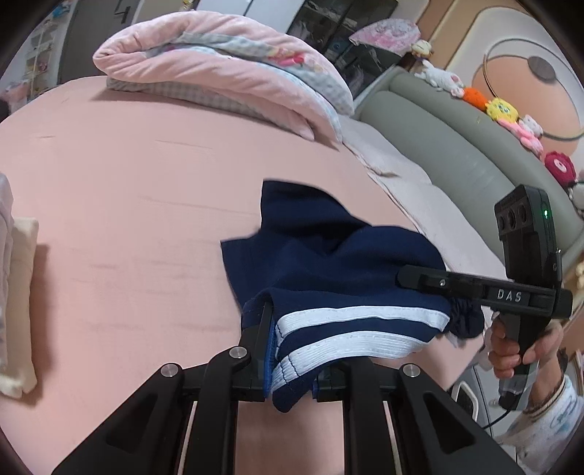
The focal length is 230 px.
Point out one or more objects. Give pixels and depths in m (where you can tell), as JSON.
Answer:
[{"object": "grey headboard", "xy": [456, 146], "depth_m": 0.790}, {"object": "navy shorts", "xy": [329, 262]}, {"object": "pink bed", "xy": [127, 205], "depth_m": 0.252}]

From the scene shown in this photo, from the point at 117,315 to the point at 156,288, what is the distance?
5.4cm

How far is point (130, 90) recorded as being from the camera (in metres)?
0.515

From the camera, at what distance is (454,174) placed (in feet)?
2.662

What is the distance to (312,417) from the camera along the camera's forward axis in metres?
0.179

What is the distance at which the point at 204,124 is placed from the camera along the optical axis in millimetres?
511

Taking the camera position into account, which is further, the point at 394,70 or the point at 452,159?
the point at 394,70

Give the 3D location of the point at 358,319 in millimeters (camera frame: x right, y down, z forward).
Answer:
(30, 31, 92)

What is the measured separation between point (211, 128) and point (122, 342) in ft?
1.774

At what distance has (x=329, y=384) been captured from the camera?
6.6 centimetres

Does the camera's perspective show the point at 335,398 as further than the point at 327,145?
No

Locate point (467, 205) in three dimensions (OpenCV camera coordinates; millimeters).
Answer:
(804, -199, 762)

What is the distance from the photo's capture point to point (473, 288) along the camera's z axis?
0.112 m

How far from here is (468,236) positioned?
63.6 centimetres

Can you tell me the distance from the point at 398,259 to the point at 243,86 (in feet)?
2.212

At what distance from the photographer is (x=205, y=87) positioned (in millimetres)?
567

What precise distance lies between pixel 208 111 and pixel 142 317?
0.666m
